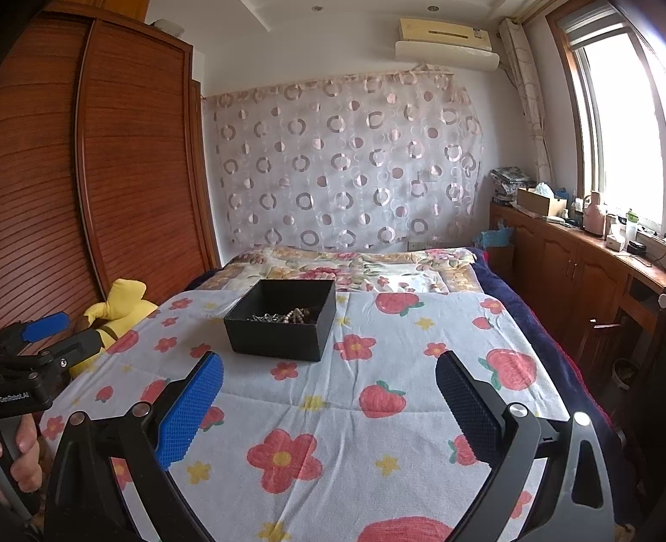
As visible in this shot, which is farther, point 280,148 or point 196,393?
point 280,148

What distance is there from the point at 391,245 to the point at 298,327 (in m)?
1.999

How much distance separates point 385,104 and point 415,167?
57.3 centimetres

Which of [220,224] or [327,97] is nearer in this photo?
[327,97]

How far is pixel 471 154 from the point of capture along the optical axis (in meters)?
1.794

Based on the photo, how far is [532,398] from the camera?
20.3cm

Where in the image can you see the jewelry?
(291, 317)

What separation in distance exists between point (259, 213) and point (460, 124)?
1.886 meters

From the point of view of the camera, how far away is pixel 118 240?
2.506 feet

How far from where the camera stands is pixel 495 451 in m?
0.051

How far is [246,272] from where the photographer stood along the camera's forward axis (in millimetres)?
1280

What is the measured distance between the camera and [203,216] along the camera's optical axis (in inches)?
53.19

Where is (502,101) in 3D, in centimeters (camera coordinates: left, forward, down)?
(-147.1, 157.1, -149.5)

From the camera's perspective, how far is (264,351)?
1.065ft

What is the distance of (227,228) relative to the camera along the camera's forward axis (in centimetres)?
230.9

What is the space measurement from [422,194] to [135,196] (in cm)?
196.6

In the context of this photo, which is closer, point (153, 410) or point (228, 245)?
point (153, 410)

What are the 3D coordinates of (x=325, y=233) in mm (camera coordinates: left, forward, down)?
(63, 2235, -319)
